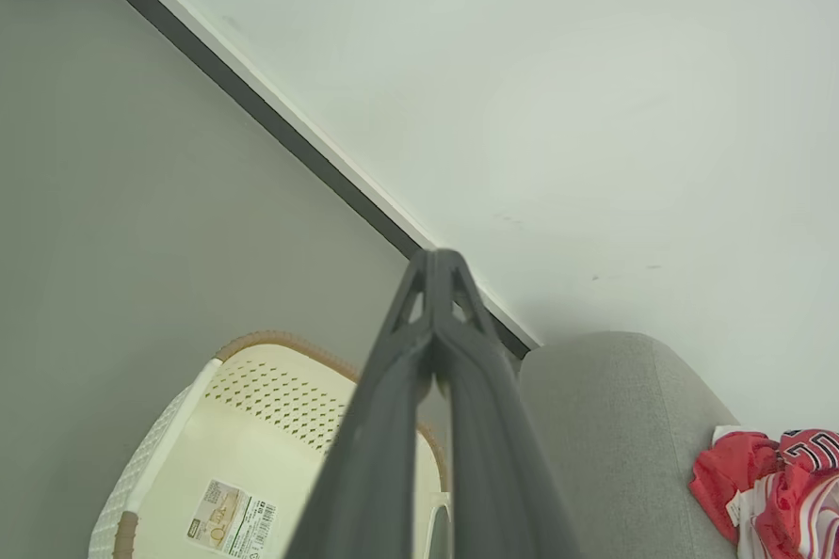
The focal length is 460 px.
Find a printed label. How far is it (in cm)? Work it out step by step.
Position in the image: (234, 517)
Edges: (196, 508), (268, 535)
Apparent span = sqrt((268 - 196)^2 + (535 - 508)^2) = 77 px
Real span: about 8.1 cm
Distance = focal length * real span / apparent span = 460 * 8.1 / 77 = 48.4 cm
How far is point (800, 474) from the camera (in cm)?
48.9
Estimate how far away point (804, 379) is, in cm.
87.1
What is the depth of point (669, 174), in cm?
65.9
